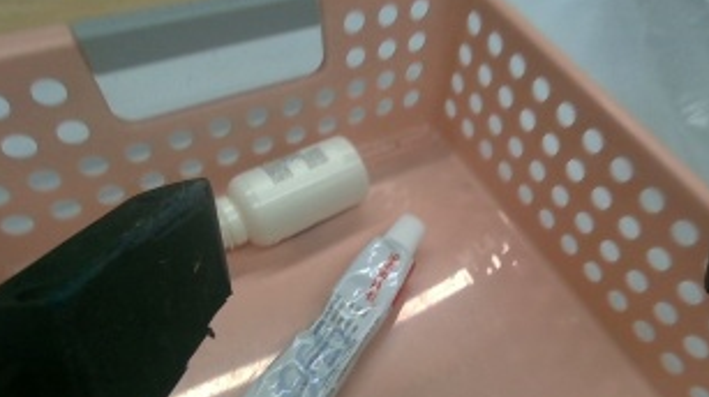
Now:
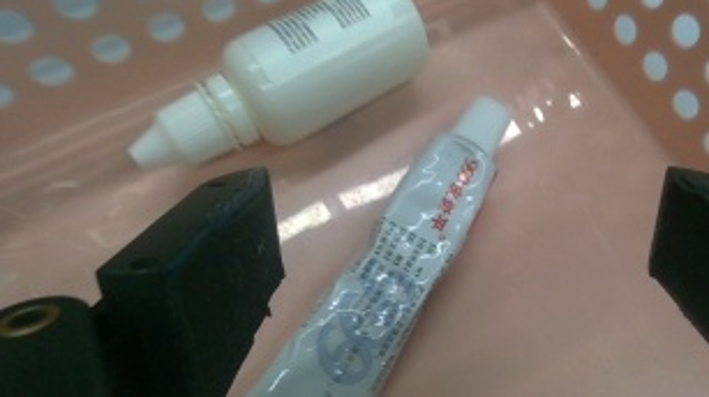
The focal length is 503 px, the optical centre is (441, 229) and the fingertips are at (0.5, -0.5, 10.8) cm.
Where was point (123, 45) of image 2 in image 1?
[161, 178]
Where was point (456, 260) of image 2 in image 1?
[384, 324]
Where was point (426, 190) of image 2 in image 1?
[363, 274]
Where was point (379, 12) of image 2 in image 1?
[335, 159]
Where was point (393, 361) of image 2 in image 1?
[335, 392]
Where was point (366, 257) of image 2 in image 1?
[317, 319]
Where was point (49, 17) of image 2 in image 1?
[120, 160]
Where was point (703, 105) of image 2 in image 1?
[555, 217]
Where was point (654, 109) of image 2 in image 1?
[530, 224]
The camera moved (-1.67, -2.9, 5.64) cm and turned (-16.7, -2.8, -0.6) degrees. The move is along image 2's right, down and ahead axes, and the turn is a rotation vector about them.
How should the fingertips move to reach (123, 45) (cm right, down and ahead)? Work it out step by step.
Same point in image 1: (161, 178)
Lens distortion: small
Corrected for the turn = (161, 178) rotated by (16.7, 2.8, 0.6) degrees = (174, 21)
Shift in x = 174 - 123 = 51 px
Pixels from centre = 174 - 441 = -267 px
Depth = (focal length × move right - pixels from centre × move ahead) / shift = (503 × (-1.67) - (-267) × 5.64) / 51 = (-840.01 - (-1505.88)) / 51 = 665.87 / 51 = 13.1 cm
Right of the camera ≈ -8.4 cm
Down from the camera ≈ -4.9 cm
From the fingertips = (right, down, depth) - fingertips = (-8.4, -4.9, 13.1) - (0.5, -0.5, 10.8) = (-8.9, -4.4, 2.3) cm
Between the fingers? no
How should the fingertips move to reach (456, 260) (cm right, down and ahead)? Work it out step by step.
Same point in image 1: (384, 324)
Lens distortion: small
Corrected for the turn = (384, 324) rotated by (16.7, 2.8, 0.6) degrees = (409, 176)
Shift in y = 176 - 260 = -84 px
Pixels from centre = 176 - 229 = -53 px
Depth = (focal length × move down - pixels from centre × move ahead) / shift = (503 × (-2.9) - (-53) × 5.64) / (-84) = (-1458.7 - (-298.92)) / (-84) = -1159.78 / (-84) = 13.8 cm
Right of the camera = (x - centre x) × depth / focal length = (456 - 441) × 13.8 / 503 = 0.4 cm
Down from the camera = (y - centre y) × depth / focal length = (260 - 229) × 13.8 / 503 = 0.9 cm
From the fingertips = (right, down, depth) - fingertips = (0.4, 0.9, 13.8) - (0.5, -0.5, 10.8) = (-0.1, 1.4, 3.0) cm
Between the fingers? no
